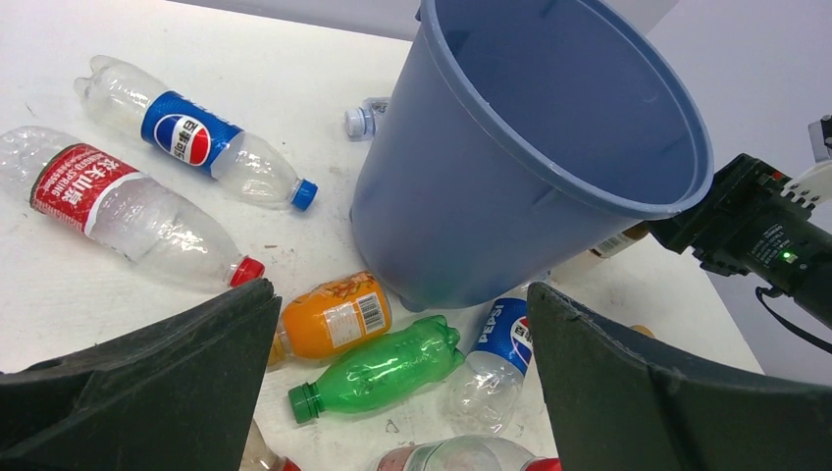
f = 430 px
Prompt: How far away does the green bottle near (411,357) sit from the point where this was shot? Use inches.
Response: Roughly 15.1 inches.

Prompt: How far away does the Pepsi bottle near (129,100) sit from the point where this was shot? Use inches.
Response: Roughly 15.4 inches.

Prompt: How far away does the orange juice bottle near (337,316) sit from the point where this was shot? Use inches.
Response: Roughly 14.4 inches.

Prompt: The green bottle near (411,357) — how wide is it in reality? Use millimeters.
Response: Something like 56 millimeters.

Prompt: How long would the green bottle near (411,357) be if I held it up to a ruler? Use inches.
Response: Around 6.3 inches, longest side.

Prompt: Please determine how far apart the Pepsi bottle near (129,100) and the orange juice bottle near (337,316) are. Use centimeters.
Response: About 27.9 centimeters.

